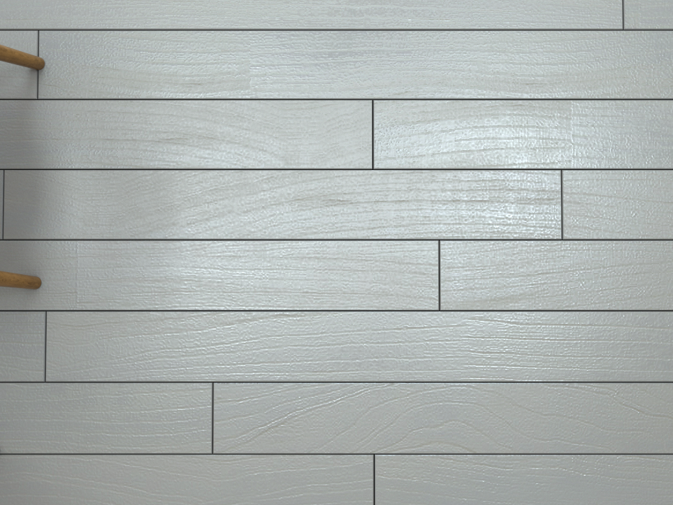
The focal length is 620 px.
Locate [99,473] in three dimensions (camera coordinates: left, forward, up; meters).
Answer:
(0.43, 1.15, -0.40)

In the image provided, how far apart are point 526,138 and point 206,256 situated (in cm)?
63

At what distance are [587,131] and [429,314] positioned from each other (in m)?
0.45

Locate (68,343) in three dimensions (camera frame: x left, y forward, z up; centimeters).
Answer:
(49, 115, -17)

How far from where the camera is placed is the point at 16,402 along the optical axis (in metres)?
1.15

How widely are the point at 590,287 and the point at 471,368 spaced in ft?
0.88

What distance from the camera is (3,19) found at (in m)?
1.15

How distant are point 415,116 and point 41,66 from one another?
700mm

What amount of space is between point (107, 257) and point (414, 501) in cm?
72

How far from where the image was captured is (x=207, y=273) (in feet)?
3.77

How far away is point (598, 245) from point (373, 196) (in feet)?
1.40

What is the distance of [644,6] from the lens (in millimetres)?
1145

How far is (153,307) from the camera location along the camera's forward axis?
115 cm

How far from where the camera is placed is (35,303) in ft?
3.77

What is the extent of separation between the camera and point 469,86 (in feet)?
3.76

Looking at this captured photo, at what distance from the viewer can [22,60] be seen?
3.59ft

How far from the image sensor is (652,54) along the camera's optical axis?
114cm

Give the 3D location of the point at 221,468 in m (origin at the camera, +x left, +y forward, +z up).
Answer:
(0.21, 1.15, -0.39)
